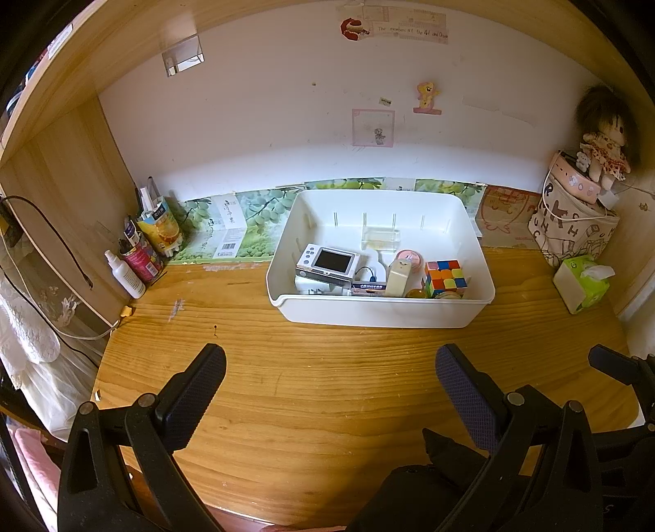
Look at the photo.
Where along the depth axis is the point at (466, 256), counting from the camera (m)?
0.375
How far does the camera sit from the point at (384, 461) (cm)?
23.7
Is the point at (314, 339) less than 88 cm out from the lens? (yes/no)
yes
